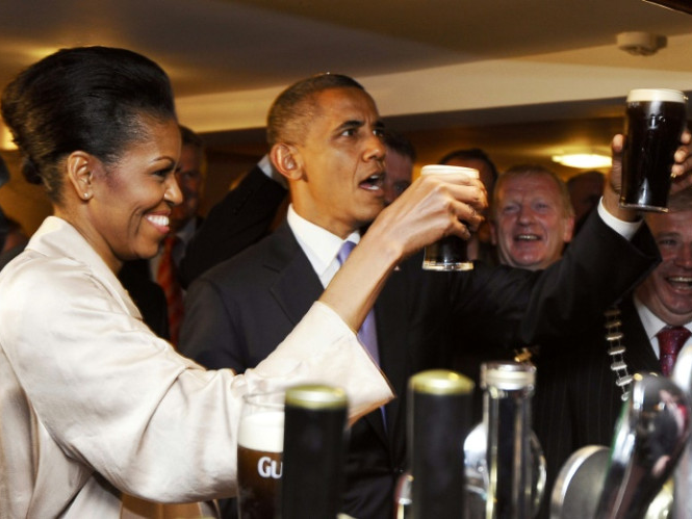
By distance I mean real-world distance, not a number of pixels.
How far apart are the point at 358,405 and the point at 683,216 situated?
174 centimetres

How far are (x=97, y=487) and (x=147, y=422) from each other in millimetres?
224

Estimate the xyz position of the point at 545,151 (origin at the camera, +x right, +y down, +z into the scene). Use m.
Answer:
(1.74, -0.94, 8.80)

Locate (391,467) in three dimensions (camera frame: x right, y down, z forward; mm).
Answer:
(95, 434, 2110)

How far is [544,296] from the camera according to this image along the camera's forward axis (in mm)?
2059

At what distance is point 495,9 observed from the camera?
4.58 metres

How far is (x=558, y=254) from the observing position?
3672 mm

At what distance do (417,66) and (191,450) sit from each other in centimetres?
509

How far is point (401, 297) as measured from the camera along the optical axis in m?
2.28

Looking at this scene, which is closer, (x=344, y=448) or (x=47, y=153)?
(x=344, y=448)

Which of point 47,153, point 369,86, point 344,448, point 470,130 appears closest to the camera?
point 344,448

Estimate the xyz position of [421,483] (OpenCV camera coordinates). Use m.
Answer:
(0.05, 0.15, 0.68)

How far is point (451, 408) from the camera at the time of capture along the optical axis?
0.67 metres

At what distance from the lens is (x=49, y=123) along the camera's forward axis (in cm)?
148

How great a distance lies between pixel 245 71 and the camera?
21.1 ft

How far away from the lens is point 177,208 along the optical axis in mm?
4367

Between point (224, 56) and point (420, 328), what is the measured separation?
4.08 meters

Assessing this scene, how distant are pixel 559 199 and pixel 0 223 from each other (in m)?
2.76

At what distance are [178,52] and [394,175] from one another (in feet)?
8.30

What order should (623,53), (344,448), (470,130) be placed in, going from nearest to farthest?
(344,448) → (623,53) → (470,130)

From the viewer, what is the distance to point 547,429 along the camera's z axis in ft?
7.70

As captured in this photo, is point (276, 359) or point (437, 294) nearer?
point (276, 359)

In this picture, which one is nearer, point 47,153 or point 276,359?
point 276,359
